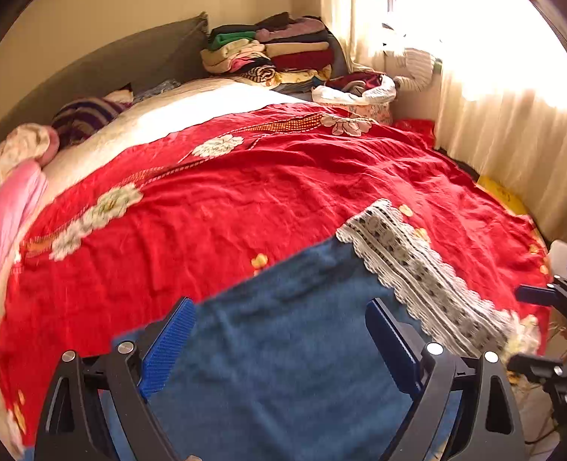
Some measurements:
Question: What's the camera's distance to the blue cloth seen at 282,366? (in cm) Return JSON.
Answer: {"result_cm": 13.9}

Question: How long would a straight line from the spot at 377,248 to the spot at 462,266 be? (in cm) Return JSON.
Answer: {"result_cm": 11.7}

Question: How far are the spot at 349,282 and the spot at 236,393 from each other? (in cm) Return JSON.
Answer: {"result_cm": 12.2}

